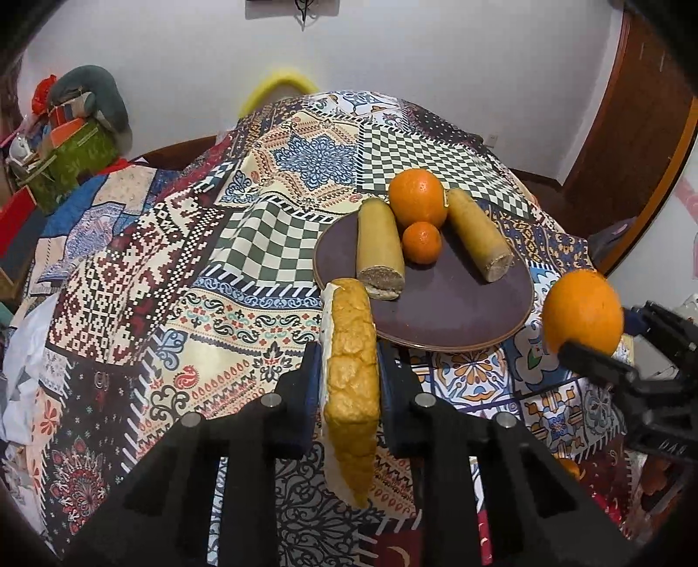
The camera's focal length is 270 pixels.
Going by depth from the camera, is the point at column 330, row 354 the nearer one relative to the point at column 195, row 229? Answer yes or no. yes
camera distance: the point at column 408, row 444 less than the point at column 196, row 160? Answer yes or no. yes
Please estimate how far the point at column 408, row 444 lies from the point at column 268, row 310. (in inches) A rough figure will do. Estimated: 6 in.
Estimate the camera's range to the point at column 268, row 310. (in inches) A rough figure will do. I'd estimate 7 in.
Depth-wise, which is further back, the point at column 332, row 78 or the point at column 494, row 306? The point at column 332, row 78 is further.
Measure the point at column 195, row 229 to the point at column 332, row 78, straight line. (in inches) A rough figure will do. Straight line: 48 in.
